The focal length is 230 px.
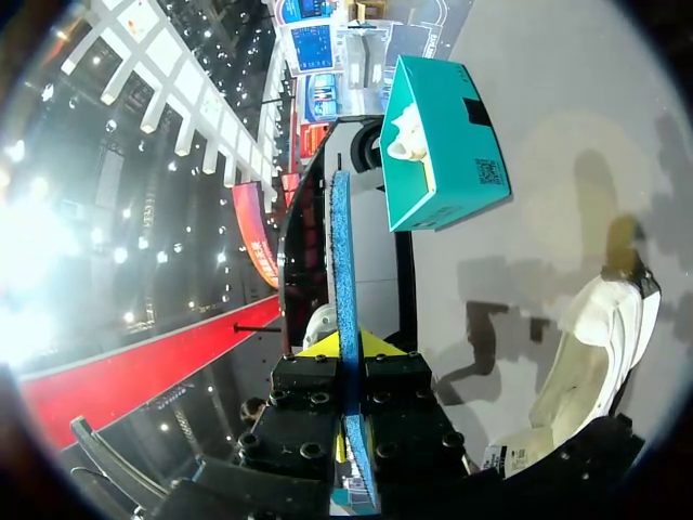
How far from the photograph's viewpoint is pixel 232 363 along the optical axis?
5531 millimetres

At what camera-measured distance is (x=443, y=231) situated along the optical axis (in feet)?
1.969

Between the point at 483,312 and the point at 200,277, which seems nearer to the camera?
the point at 483,312

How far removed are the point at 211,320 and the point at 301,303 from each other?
4.198 metres

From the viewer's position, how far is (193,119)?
440.4cm

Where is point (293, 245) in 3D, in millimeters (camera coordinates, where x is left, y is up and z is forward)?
(672, 47, 2640)

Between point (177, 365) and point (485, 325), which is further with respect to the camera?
point (177, 365)

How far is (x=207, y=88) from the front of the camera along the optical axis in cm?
450.5

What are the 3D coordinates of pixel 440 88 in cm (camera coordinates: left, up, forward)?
(-15.4, 27.9, 30.4)

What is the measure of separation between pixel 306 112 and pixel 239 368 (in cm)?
797.1

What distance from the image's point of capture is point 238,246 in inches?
257.52

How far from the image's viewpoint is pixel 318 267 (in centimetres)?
267.1

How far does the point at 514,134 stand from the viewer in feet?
0.821

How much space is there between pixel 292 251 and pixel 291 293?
0.491 metres

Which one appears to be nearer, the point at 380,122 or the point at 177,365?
the point at 380,122

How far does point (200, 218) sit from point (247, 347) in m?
3.853

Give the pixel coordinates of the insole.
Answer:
(593, 351)

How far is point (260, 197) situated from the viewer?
20.213 feet
